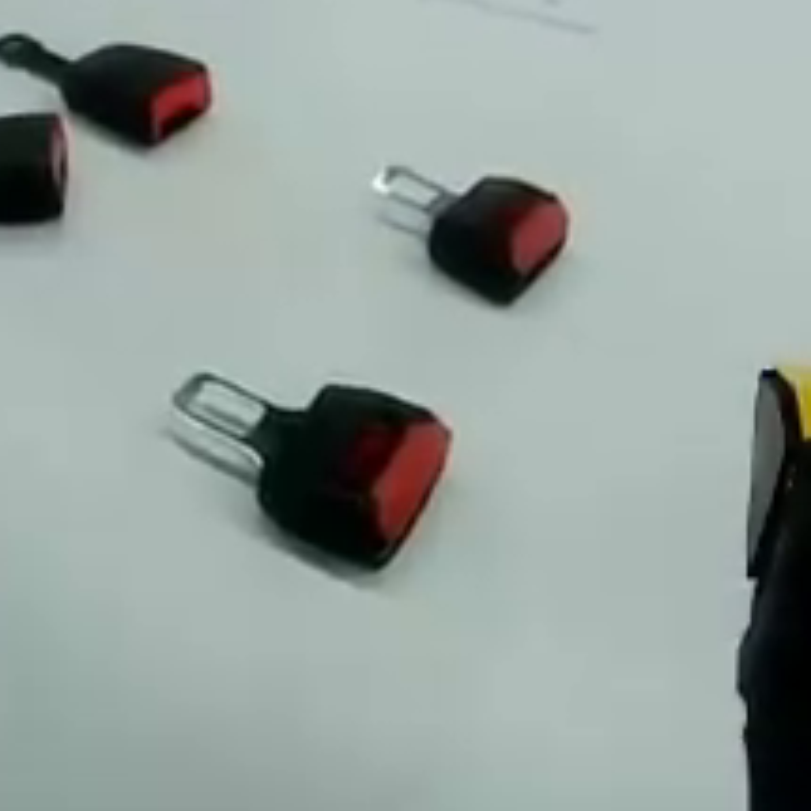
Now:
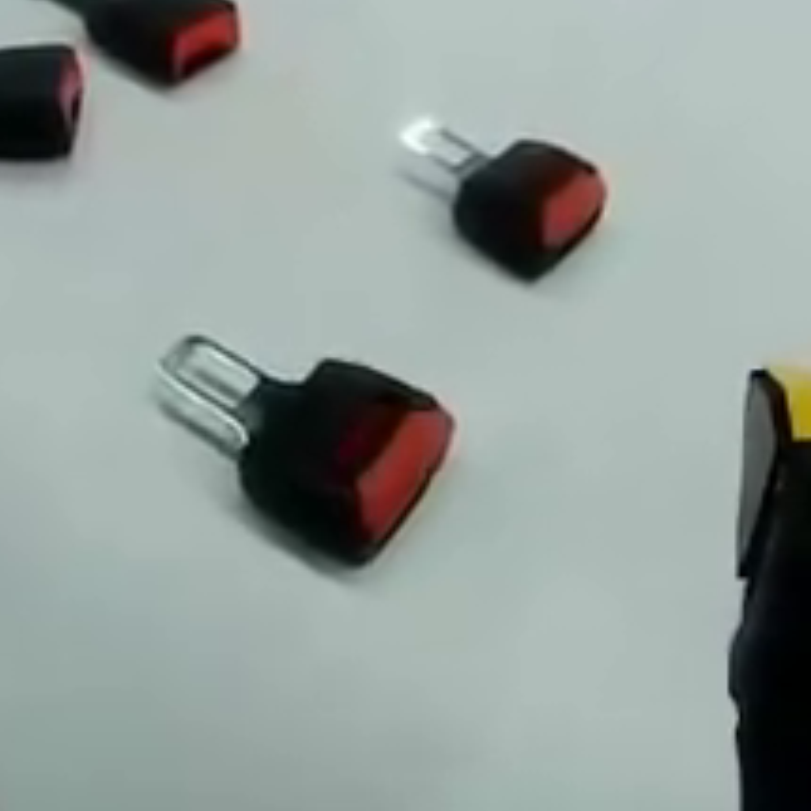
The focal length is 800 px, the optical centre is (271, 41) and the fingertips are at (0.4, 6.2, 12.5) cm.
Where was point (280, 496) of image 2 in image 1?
[296, 510]
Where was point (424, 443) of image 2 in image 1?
[426, 453]
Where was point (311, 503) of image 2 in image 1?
[329, 510]
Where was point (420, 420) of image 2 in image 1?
[421, 433]
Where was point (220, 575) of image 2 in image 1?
[234, 588]
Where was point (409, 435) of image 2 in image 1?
[412, 447]
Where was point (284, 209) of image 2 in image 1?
[269, 254]
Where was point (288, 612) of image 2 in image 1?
[301, 620]
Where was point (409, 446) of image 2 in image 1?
[413, 457]
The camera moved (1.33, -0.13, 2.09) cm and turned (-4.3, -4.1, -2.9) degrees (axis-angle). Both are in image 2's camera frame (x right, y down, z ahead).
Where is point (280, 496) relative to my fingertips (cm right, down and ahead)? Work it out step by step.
Match in image 1: (296, 510)
Lens distortion: too large to triangulate
Depth ≈ 19.1 cm
Right of the camera ≈ 0.3 cm
Down from the camera ≈ 12.3 cm
From the fingertips = (right, down, depth) − fingertips = (0.3, 12.3, 19.1) − (0.4, 6.2, 12.5) = (-0.1, 6.1, 6.6) cm
Between the fingers? no
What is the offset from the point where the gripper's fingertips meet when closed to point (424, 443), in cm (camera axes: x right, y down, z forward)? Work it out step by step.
Match in image 1: (426, 453)
Lens distortion: too large to triangulate
Depth ≈ 19.7 cm
Right of the camera ≈ 4.2 cm
Down from the camera ≈ 11.0 cm
From the fingertips = (right, down, depth) − fingertips = (4.2, 11.0, 19.7) − (0.4, 6.2, 12.5) = (3.8, 4.8, 7.2) cm
Between the fingers? no
